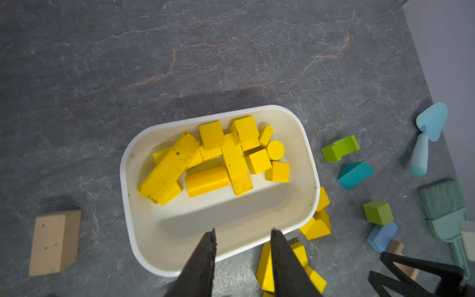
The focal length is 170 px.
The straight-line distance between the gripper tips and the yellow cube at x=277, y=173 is 0.178 m.
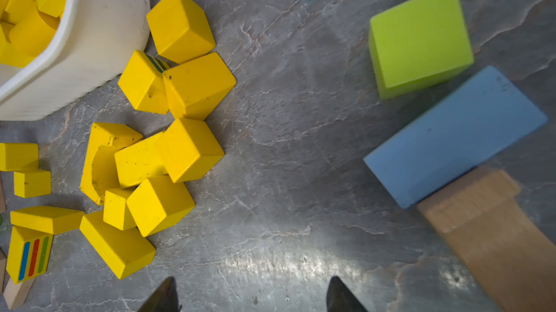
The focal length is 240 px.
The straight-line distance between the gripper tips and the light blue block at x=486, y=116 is 0.118 m.
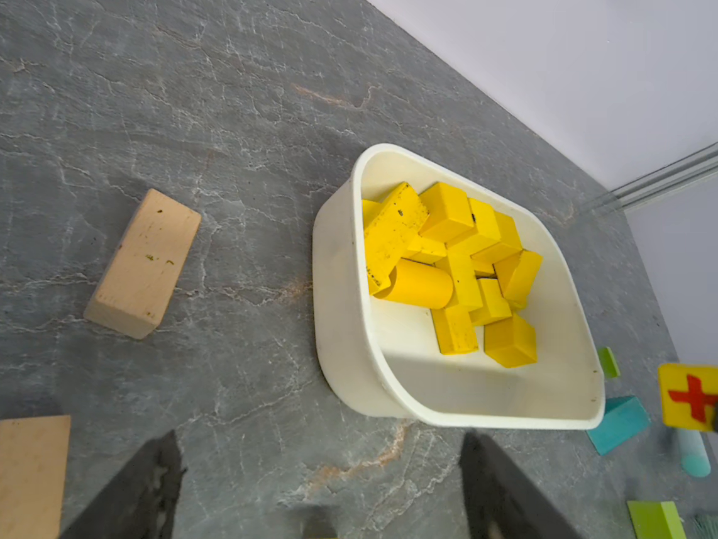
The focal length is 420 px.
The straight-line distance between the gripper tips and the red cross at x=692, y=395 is 0.217 m.
